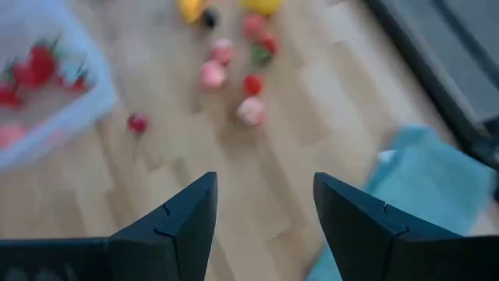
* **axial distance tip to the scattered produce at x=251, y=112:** 0.19 meters.
